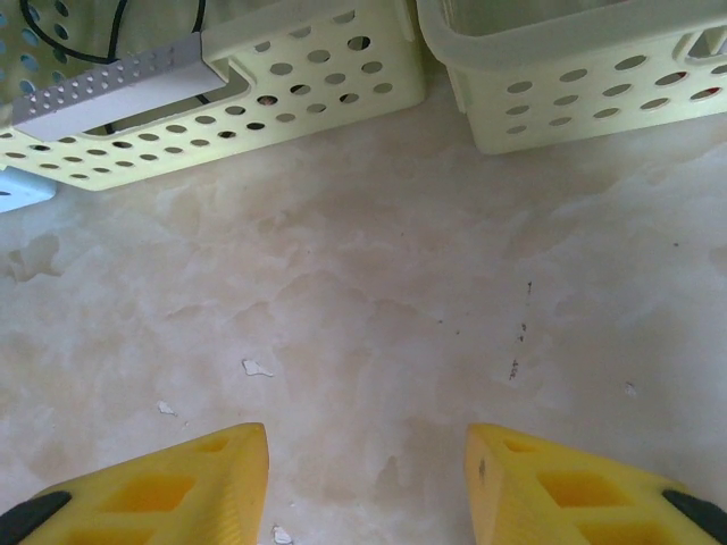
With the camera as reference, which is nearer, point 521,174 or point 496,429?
point 496,429

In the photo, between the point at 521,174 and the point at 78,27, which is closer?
the point at 521,174

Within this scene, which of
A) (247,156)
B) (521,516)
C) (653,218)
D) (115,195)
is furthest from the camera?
(115,195)

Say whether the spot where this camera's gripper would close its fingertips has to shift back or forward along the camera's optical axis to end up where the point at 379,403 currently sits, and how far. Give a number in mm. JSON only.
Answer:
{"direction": "forward", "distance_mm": 91}

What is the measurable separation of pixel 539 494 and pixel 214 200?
8.00 inches

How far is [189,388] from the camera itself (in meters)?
0.21

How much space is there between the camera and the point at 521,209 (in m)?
0.18

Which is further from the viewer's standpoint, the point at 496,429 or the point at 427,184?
the point at 427,184

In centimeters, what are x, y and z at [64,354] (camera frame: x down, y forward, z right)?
(4.2, 24.1, -16.3)

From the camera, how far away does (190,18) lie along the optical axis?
0.801 feet

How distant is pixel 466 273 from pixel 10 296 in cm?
26.2

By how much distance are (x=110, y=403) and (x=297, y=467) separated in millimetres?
108

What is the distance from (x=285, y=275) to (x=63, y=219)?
15.0 centimetres

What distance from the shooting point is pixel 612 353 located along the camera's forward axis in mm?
161

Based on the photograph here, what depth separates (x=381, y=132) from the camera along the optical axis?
0.20 metres

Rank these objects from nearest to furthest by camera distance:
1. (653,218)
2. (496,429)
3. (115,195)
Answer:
(496,429) → (653,218) → (115,195)

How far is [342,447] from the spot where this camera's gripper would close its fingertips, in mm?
100

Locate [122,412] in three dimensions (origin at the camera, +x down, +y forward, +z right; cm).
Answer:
(6.8, 22.3, -12.2)

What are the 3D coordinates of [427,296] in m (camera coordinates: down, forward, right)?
(0.008, 0.185, 0.026)

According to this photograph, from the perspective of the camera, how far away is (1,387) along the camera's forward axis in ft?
0.82

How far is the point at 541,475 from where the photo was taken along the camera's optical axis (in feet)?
0.23

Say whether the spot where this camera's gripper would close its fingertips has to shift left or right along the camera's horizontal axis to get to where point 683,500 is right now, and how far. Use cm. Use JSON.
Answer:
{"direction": "right", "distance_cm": 4.4}

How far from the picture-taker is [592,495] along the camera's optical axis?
0.07 meters

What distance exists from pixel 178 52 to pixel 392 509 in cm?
17.9

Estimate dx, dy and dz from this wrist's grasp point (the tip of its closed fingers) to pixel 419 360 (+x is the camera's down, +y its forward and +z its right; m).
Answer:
(-0.001, 0.089, 0.022)

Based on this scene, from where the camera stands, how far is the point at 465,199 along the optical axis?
0.19 meters

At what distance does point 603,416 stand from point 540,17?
160 mm
